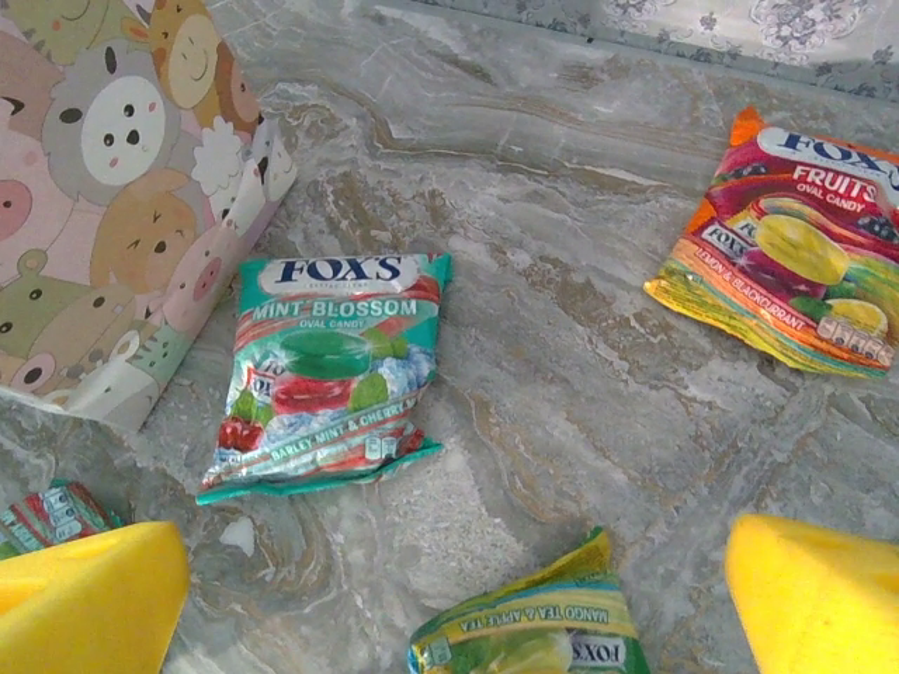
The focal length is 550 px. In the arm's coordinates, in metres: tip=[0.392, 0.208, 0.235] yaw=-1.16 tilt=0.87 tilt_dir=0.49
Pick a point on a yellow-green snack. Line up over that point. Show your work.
Yellow-green snack: at (559, 621)
Spot straight below the gripper: (494, 574)
Offset right in the image ≈ 0.029 m
Offset up in the image ≈ -0.020 m
Image right, in the arm's axes = (cos(yaw), sin(yaw)) = (cos(-1.16), sin(-1.16)) = (0.399, -0.917)
Image up, in the arm's axes = (-sin(yaw), cos(yaw)) = (0.917, 0.399)
Move = offset right × image right + offset up × image up = 0.029 × (0.399, -0.917) + (-0.020) × (0.917, 0.399) = (-0.007, -0.035) m
Target = tip + move = (0.392, 0.208) + (-0.007, -0.035) = (0.385, 0.173) m
Length of the move = √((-0.007)² + (-0.035)²) = 0.036 m
Already lined up (within 0.02 m)? 0.036 ≥ 0.02, so no
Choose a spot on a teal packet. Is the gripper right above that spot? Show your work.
Teal packet: at (335, 358)
Spot straight below the gripper: (494, 574)
Offset right in the image ≈ -0.081 m
Offset up in the image ≈ 0.109 m
Image right, in the arm's axes = (cos(yaw), sin(yaw)) = (cos(-1.16), sin(-1.16)) = (0.399, -0.917)
Image up, in the arm's axes = (-sin(yaw), cos(yaw)) = (0.917, 0.399)
Move = offset right × image right + offset up × image up = -0.081 × (0.399, -0.917) + 0.109 × (0.917, 0.399) = (0.068, 0.118) m
Target = tip + move = (0.392, 0.208) + (0.068, 0.118) = (0.460, 0.326) m
Length of the move = √(0.068² + 0.118²) = 0.136 m
Lined up (within 0.02 m)? 0.136 ≥ 0.02, so no
